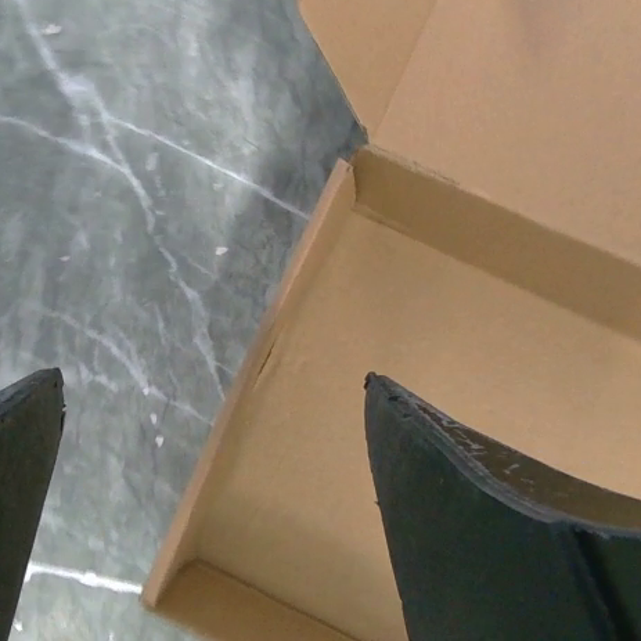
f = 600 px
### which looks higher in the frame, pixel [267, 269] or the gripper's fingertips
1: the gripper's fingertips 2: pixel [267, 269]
2

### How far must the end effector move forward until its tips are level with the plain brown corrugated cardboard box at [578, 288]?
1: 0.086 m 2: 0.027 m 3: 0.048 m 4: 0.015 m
1

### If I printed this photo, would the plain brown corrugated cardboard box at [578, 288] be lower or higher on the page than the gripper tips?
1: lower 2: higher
2

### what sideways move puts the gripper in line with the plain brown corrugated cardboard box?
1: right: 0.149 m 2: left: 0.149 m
1

